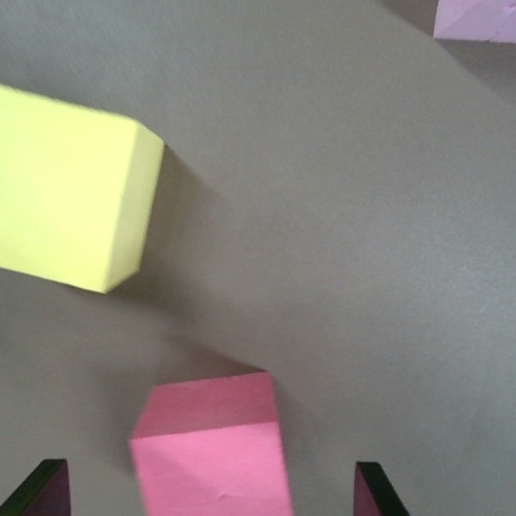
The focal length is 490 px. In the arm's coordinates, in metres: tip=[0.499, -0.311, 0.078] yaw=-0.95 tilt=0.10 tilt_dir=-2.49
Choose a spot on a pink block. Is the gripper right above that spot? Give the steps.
Pink block: at (206, 445)
Where the gripper would land: (215, 450)
Offset right in the picture ≈ -0.005 m
Offset up in the picture ≈ 0.002 m
Picture right, in the arm's axes = (cos(yaw), sin(yaw)) = (cos(-0.95), sin(-0.95)) = (0.582, -0.813)
Picture up, in the arm's axes = (-sin(yaw), cos(yaw)) = (0.813, 0.582)
Move = offset right × picture right + offset up × picture up = -0.005 × (0.582, -0.813) + 0.002 × (0.813, 0.582) = (-0.001, 0.005) m
Goal = tip + move = (0.499, -0.311) + (-0.001, 0.005) = (0.498, -0.306) m
Length of the move = √((-0.001)² + 0.005²) = 0.005 m
Lined up (within 0.02 m)? 0.005 < 0.02, so yes
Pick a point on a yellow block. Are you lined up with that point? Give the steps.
Yellow block: at (53, 188)
Where the gripper would land: (215, 450)
Offset right in the picture ≈ -0.054 m
Offset up in the picture ≈ 0.102 m
Picture right, in the arm's axes = (cos(yaw), sin(yaw)) = (cos(-0.95), sin(-0.95)) = (0.582, -0.813)
Picture up, in the arm's axes = (-sin(yaw), cos(yaw)) = (0.813, 0.582)
Move = offset right × picture right + offset up × picture up = -0.054 × (0.582, -0.813) + 0.102 × (0.813, 0.582) = (0.051, 0.103) m
Goal = tip + move = (0.499, -0.311) + (0.051, 0.103) = (0.550, -0.208) m
Length of the move = √(0.051² + 0.103²) = 0.115 m
Lined up (within 0.02 m)? 0.115 ≥ 0.02, so no
